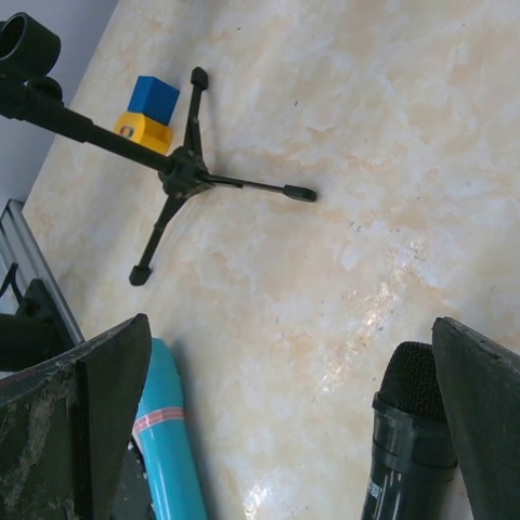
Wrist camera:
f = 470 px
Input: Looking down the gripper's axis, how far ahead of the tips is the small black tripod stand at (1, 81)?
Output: 16.5 cm
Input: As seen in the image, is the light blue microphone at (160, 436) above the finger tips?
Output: no
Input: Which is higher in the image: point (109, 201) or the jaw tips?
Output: point (109, 201)
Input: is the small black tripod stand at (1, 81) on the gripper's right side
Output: no
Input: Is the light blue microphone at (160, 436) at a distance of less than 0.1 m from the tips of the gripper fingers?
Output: no
